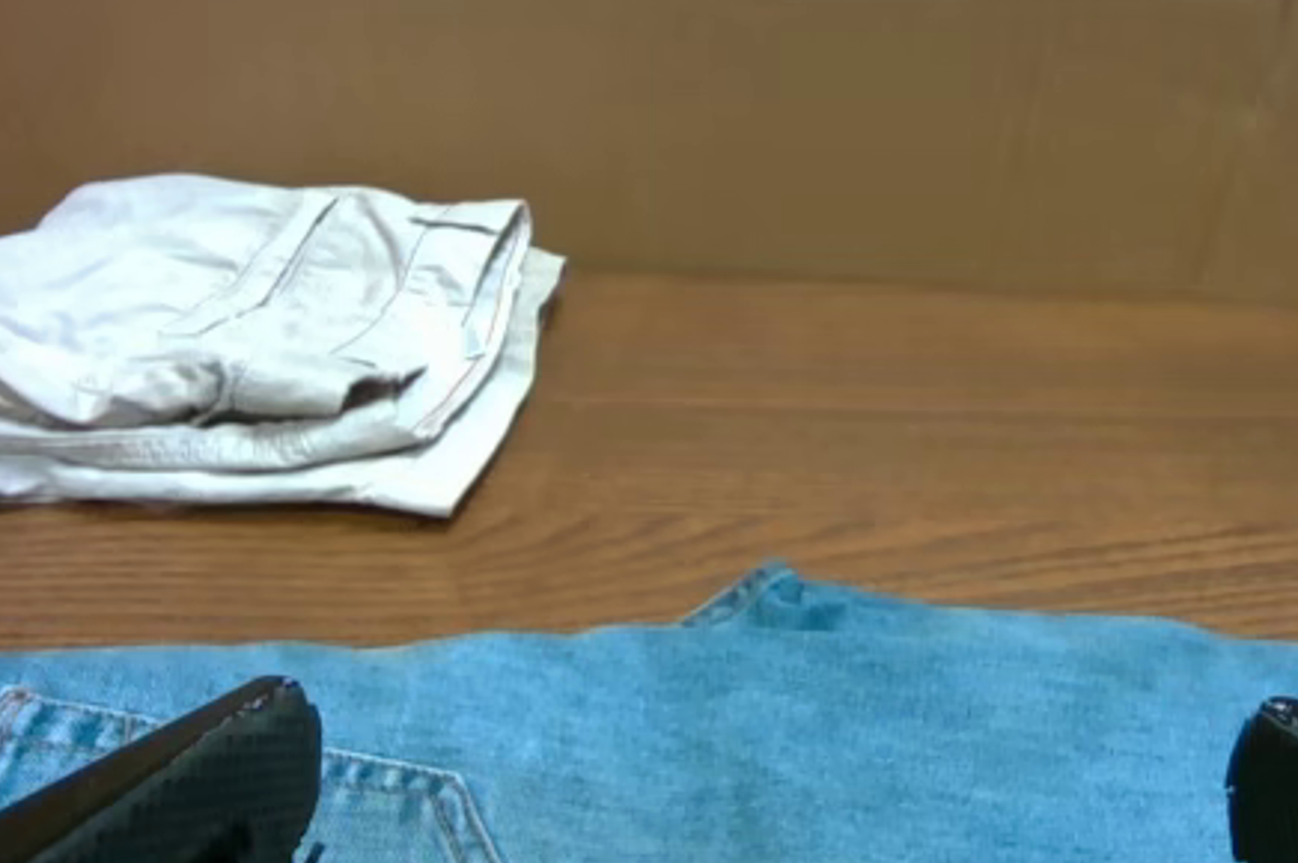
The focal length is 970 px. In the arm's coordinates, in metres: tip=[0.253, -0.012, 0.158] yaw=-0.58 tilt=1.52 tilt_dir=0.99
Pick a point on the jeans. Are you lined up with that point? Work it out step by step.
Jeans: at (823, 757)
Going straight down, the gripper lands: below the image
Gap right in the image ≈ 0.031 m
Gap up in the image ≈ 0.141 m
Image right, in the arm's axes = (cos(yaw), sin(yaw)) = (cos(-0.58), sin(-0.58)) = (0.836, -0.548)
Image up, in the arm's axes = (-sin(yaw), cos(yaw)) = (0.548, 0.836)
Move = gap right × image right + gap up × image up = 0.031 × (0.836, -0.548) + 0.141 × (0.548, 0.836) = (0.103, 0.101) m
New position = tip + move = (0.253, -0.012) + (0.103, 0.101) = (0.356, 0.089) m
Distance to move = √(0.103² + 0.101²) = 0.144 m
Lined up (within 0.02 m)? 0.144 ≥ 0.02, so no
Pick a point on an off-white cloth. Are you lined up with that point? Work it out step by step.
Off-white cloth: at (227, 340)
Going straight down, the gripper lands: below the image
Gap right in the image ≈ -0.230 m
Gap up in the image ≈ 0.307 m
Image right, in the arm's axes = (cos(yaw), sin(yaw)) = (cos(-0.58), sin(-0.58)) = (0.836, -0.548)
Image up, in the arm's axes = (-sin(yaw), cos(yaw)) = (0.548, 0.836)
Move = gap right × image right + gap up × image up = -0.230 × (0.836, -0.548) + 0.307 × (0.548, 0.836) = (-0.024, 0.383) m
New position = tip + move = (0.253, -0.012) + (-0.024, 0.383) = (0.229, 0.371) m
Distance to move = √((-0.024)² + 0.383²) = 0.384 m
Lined up (within 0.02 m)? 0.384 ≥ 0.02, so no
